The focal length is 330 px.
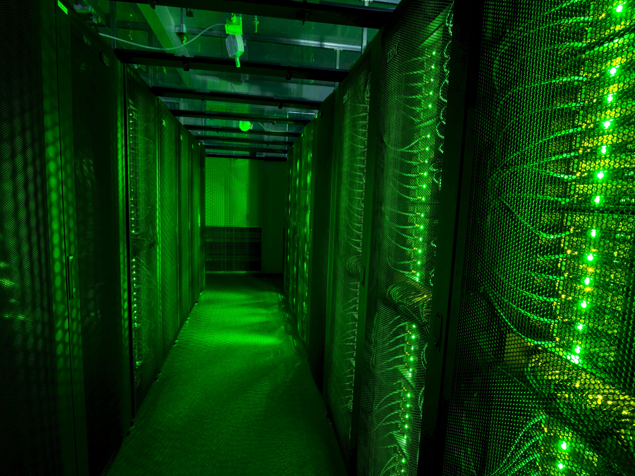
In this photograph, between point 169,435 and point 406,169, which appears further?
point 169,435

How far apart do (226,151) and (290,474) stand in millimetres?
5547

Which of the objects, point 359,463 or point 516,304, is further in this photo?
point 359,463

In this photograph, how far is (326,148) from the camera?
2439 millimetres

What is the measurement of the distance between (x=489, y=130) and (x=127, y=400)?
2358mm

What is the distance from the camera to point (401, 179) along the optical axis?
1.19m

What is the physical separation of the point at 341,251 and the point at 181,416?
161 cm

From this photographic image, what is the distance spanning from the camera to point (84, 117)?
141cm

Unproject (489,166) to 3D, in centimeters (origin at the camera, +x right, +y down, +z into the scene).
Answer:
(37, -15, 72)

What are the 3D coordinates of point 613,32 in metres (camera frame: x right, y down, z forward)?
(0.43, -0.30, 0.49)

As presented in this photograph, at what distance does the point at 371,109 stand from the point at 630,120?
1.07 meters

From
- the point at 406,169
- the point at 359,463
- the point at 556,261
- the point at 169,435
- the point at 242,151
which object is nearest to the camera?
the point at 556,261

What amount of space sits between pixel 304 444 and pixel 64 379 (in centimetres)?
142

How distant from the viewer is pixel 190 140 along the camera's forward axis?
388cm

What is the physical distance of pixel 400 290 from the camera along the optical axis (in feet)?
3.86

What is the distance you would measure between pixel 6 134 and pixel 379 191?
1335 millimetres

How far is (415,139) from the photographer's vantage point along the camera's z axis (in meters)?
1.10

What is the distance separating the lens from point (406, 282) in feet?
3.74

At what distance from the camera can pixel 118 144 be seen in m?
1.77

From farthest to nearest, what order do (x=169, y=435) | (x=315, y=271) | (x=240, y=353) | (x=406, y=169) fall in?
1. (x=240, y=353)
2. (x=315, y=271)
3. (x=169, y=435)
4. (x=406, y=169)

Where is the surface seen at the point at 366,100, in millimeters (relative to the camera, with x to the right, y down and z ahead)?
(239, -683, 1632)

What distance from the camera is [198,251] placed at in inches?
184

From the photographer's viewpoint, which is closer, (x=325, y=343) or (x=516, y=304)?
(x=516, y=304)
